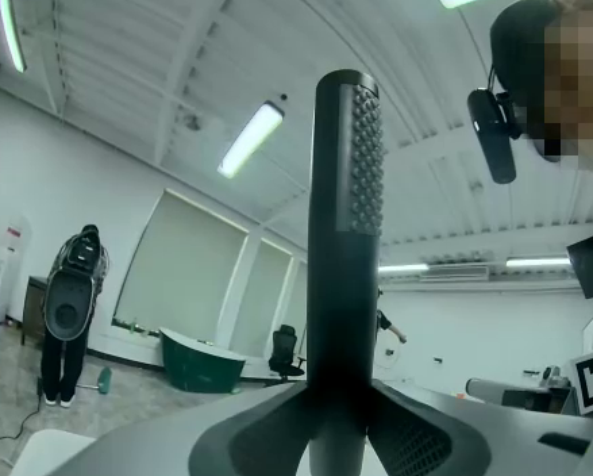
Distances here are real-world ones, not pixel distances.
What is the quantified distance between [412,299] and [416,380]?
1.77 m

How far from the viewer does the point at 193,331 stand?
2867 mm

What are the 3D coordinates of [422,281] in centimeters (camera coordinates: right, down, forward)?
(256.0, 83.3, 361.1)

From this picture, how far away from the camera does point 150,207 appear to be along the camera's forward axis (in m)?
2.82

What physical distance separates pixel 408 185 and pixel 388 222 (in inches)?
32.61

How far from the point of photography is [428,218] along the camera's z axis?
2.48m

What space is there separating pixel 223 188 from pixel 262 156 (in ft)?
3.75

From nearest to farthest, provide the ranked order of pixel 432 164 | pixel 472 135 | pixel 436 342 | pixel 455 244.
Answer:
pixel 472 135, pixel 432 164, pixel 455 244, pixel 436 342

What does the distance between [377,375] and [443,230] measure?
347.4 cm

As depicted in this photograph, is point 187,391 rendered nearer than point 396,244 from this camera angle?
Yes

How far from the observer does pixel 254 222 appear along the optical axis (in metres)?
3.80

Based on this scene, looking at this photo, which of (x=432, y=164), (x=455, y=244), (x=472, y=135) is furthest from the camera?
(x=455, y=244)

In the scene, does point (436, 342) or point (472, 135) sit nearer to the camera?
point (472, 135)

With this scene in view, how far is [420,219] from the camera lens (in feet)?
8.42

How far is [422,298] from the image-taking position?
3737mm

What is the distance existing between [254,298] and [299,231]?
148.2 centimetres

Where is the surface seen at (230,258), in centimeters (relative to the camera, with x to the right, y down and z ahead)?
(-114.4, 33.9, 349.8)

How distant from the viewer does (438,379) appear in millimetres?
2682

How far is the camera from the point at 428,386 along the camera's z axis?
274.7 centimetres

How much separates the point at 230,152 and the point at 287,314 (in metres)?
2.98

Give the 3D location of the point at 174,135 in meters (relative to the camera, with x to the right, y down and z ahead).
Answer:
(-1.557, -1.336, 2.434)

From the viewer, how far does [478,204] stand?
191.0 centimetres
